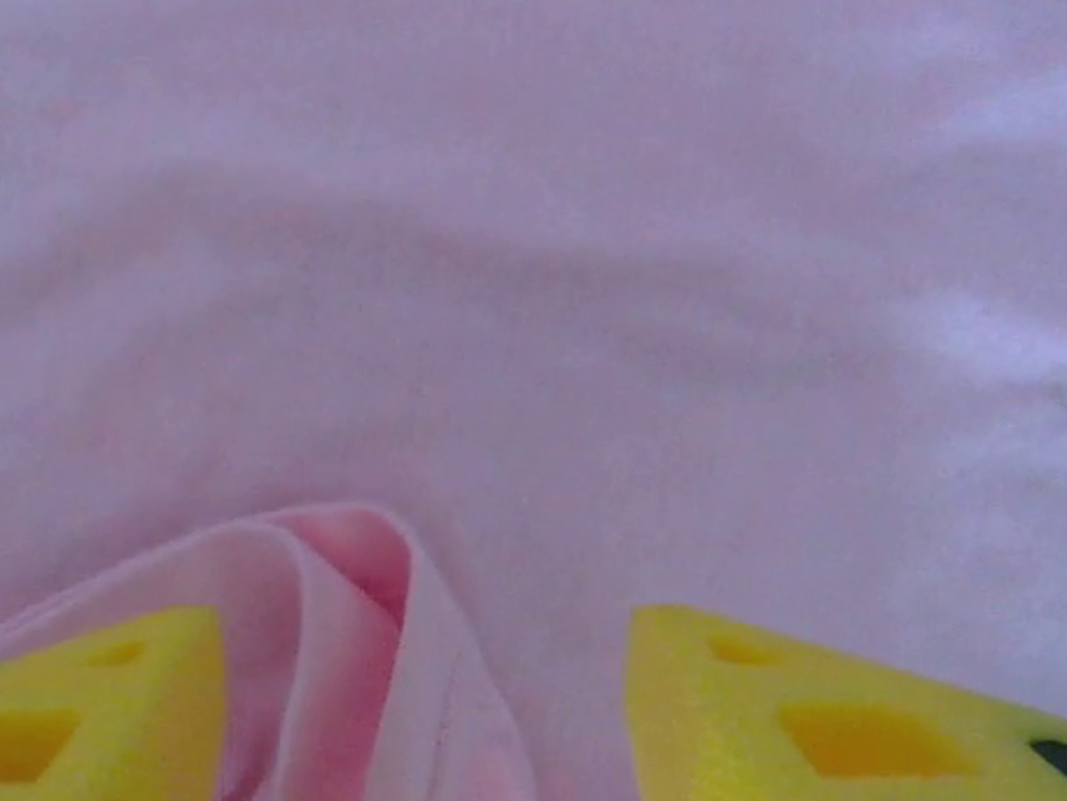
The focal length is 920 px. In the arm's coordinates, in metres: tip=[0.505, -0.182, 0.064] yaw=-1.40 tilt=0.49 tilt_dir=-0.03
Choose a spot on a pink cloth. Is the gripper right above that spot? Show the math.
Pink cloth: at (612, 164)
Going straight down, the gripper lands at: (393, 562)
Gap right in the image ≈ 0.032 m
Gap up in the image ≈ 0.056 m
Image right, in the arm's axes = (cos(yaw), sin(yaw)) = (cos(-1.40), sin(-1.40)) = (0.170, -0.985)
Image up, in the arm's axes = (-sin(yaw), cos(yaw)) = (0.985, 0.170)
Move = gap right × image right + gap up × image up = 0.032 × (0.170, -0.985) + 0.056 × (0.985, 0.170) = (0.061, -0.022) m
New position = tip + move = (0.505, -0.182) + (0.061, -0.022) = (0.566, -0.204) m
Length of the move = √(0.061² + (-0.022)²) = 0.065 m
Lined up (within 0.02 m)? 0.065 ≥ 0.02, so no
